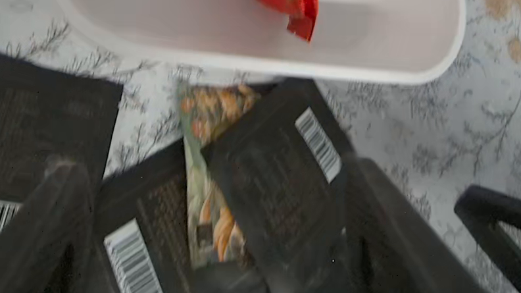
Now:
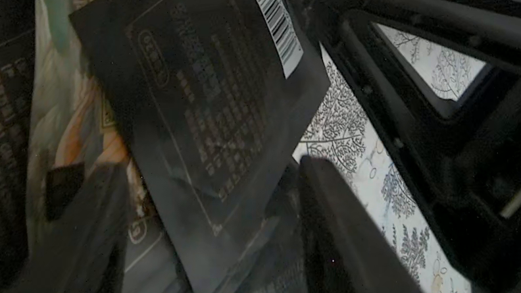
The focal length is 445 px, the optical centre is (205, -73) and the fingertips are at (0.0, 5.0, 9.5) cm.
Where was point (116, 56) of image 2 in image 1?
[222, 170]
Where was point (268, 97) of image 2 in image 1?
[314, 193]
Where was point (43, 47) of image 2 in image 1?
[189, 167]
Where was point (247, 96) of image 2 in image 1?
[299, 191]
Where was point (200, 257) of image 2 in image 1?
[278, 283]
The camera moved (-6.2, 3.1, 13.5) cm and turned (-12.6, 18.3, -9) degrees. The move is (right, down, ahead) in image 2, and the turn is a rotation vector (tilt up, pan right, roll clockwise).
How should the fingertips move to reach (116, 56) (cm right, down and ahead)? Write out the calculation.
Match in image 1: (222, 170)
Lens distortion: small
Corrected for the turn = (222, 170) rotated by (12.6, -18.3, 9) degrees = (51, 52)
Shift in x = 51 − 116 = -65 px
Pixels from centre = 51 − 205 = -154 px
Depth = (focal length × move right − pixels from centre × move ahead) / shift = (445 × (-6.2) − (-154) × 13.5) / (-65) = (-2759 − (-2079)) / (-65) = -680 / (-65) = 10.5 cm
Right of the camera ≈ -2.1 cm
Down from the camera ≈ 2.8 cm
From the fingertips = (right, down, depth) − fingertips = (-2.1, 2.8, 10.5) − (0.0, 5.0, 9.5) = (-2.1, -2.2, 1.0) cm
Between the fingers? no
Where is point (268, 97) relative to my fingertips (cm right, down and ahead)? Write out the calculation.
Match in image 1: (314, 193)
Lens distortion: small
Corrected for the turn = (314, 193) rotated by (12.6, -18.3, 9) degrees = (135, 73)
Shift in x = 135 − 268 = -133 px
Pixels from centre = 135 − 205 = -70 px
Depth = (focal length × move right − pixels from centre × move ahead) / shift = (445 × (-6.2) − (-70) × 13.5) / (-133) = (-2759 − (-945)) / (-133) = -1814 / (-133) = 13.6 cm
Right of the camera ≈ 1.9 cm
Down from the camera ≈ 4.9 cm
From the fingertips = (right, down, depth) − fingertips = (1.9, 4.9, 13.6) − (0.0, 5.0, 9.5) = (1.9, -0.1, 4.1) cm
Between the fingers? no
